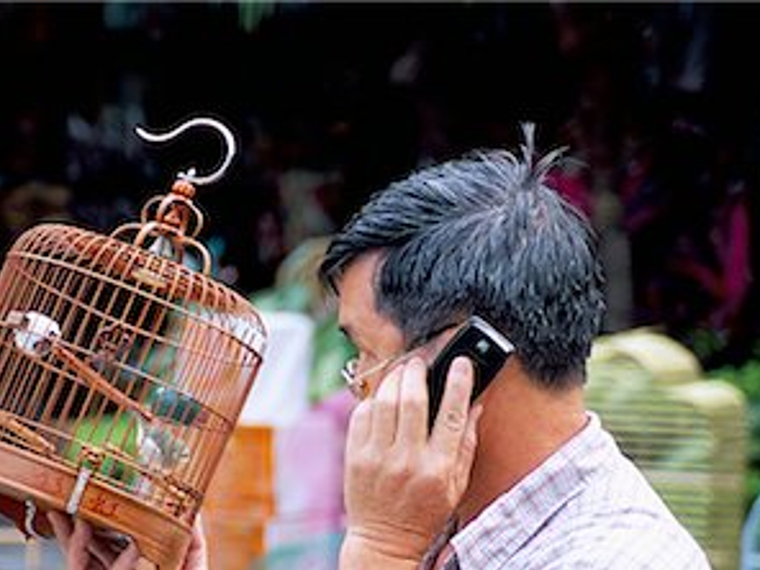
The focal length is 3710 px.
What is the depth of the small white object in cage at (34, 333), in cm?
424.6
